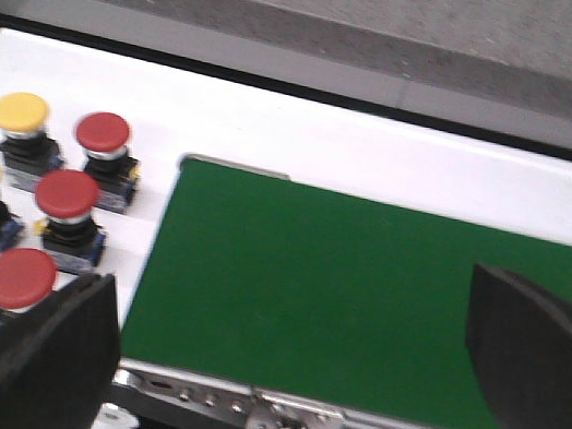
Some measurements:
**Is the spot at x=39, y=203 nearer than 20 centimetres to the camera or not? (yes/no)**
no

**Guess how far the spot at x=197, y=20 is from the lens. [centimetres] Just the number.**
50.7

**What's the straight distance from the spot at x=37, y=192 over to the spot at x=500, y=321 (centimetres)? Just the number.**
30.7

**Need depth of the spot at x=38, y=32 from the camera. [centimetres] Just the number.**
54.8

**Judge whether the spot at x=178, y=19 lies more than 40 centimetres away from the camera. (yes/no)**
yes

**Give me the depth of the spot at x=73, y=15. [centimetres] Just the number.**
53.2

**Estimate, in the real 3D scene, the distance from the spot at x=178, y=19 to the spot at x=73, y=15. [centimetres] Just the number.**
11.0

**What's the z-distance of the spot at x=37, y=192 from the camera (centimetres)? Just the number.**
33.9

